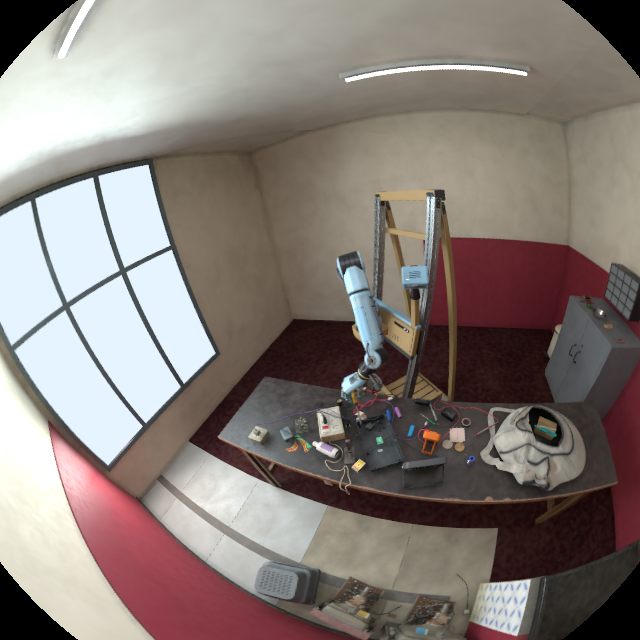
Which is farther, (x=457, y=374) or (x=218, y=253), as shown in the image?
(x=218, y=253)

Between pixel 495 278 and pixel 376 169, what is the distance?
184.4 centimetres

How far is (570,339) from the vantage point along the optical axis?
1265 mm

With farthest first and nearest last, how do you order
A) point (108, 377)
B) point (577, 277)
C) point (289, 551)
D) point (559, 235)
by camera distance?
point (559, 235) > point (577, 277) > point (108, 377) > point (289, 551)

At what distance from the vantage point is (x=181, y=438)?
6.356 ft

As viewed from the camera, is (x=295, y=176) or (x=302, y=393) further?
(x=295, y=176)

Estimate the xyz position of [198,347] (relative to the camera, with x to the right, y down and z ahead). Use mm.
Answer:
(-1211, 274, 2194)

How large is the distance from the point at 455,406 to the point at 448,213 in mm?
2082

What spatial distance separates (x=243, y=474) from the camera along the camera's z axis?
164.6cm

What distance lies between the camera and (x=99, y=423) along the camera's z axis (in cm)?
119.2

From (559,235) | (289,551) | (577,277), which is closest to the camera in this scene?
(289,551)

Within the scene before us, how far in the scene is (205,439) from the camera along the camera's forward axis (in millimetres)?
2013

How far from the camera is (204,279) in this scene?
224.4 cm

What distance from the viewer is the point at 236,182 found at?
2484 mm

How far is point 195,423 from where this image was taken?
212.0 centimetres

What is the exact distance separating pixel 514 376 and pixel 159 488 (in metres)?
3.601

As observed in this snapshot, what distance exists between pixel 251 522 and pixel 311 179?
11.239ft

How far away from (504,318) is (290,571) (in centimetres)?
330.0

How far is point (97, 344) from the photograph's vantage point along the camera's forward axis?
1253mm

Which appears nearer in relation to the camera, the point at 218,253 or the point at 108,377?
the point at 108,377

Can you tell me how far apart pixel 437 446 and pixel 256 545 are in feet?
4.541

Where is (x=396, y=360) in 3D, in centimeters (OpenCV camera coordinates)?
(83.6, 44.3, 253.0)

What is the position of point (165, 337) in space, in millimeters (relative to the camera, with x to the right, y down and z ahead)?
(-1373, 155, 1844)
